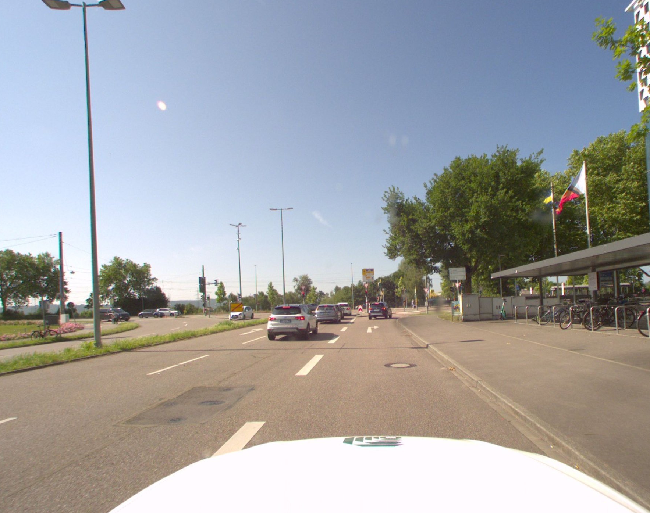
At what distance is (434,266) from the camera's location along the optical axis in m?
30.1

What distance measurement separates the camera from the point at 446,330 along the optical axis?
1567 cm

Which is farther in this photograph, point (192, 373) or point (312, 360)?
point (312, 360)

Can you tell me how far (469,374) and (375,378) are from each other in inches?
72.9

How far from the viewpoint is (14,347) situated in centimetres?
2389

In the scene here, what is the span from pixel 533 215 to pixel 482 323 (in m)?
6.93

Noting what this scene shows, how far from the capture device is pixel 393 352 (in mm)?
10544

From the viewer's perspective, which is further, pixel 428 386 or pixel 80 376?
pixel 80 376

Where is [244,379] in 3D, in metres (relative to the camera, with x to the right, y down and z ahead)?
(-1.65, 2.54, 7.40)

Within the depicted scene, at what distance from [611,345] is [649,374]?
3.41 m

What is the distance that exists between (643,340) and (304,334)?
37.1 ft

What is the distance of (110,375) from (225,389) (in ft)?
11.9

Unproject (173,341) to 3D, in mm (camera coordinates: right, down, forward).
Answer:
(-6497, 3703, 16115)

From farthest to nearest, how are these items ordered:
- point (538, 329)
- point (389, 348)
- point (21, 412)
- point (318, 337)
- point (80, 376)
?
point (318, 337), point (538, 329), point (389, 348), point (80, 376), point (21, 412)

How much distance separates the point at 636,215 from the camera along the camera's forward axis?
3647cm

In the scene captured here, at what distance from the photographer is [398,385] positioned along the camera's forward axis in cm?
615

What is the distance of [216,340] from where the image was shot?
16.3 m

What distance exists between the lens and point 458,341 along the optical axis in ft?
37.2

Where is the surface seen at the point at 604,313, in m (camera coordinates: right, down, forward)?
(9.61, 1.88, 11.05)

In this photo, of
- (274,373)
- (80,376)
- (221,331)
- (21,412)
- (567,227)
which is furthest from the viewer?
(567,227)

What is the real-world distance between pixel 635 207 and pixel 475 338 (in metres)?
38.8

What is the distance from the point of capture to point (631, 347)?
24.3 ft

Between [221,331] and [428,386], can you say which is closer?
[428,386]
